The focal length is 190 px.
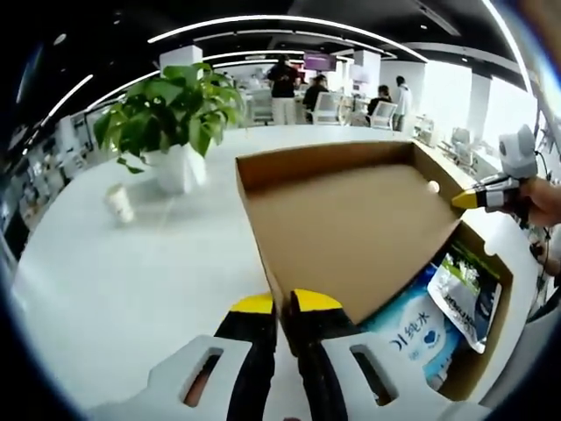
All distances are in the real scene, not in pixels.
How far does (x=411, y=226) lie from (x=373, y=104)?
322.3 centimetres

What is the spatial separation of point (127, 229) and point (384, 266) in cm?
47.9

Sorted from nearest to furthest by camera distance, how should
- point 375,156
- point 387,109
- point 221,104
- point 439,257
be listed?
point 439,257, point 375,156, point 221,104, point 387,109

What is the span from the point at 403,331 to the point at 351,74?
4.227 metres

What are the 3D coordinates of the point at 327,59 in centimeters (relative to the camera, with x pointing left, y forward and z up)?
(-71.6, 242.8, 265.6)

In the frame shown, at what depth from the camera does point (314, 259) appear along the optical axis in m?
0.152

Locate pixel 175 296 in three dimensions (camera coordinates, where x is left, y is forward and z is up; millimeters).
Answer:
(159, 210, -123)

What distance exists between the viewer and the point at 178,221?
332mm

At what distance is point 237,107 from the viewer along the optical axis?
401 millimetres

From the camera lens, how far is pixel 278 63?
2.111 m

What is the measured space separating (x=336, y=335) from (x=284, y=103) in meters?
2.860

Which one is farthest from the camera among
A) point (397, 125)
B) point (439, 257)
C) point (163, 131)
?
point (397, 125)

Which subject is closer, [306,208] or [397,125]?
[306,208]

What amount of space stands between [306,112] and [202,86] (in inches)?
102.54

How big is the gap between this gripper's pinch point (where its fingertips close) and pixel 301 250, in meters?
0.039

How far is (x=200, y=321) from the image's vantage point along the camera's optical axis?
7.35 inches

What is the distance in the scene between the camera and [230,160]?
1.817 ft

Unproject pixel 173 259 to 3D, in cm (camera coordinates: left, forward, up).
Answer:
(18.9, 26.0, -8.2)

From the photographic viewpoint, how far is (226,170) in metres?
0.498

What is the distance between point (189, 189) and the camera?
414 millimetres

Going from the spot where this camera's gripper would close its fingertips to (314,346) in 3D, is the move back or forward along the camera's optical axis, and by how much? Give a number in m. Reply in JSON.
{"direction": "back", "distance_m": 0.066}

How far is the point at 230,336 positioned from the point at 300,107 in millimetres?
2975

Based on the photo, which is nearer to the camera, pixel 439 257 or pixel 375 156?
pixel 439 257

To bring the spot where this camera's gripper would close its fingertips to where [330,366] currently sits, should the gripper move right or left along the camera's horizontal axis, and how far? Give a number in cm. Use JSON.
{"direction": "right", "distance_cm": 1.7}

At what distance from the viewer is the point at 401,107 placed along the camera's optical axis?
265.3cm

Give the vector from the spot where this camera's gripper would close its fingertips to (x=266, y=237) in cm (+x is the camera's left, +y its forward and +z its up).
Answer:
(1.5, 4.0, 2.6)

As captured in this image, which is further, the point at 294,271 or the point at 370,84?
the point at 370,84
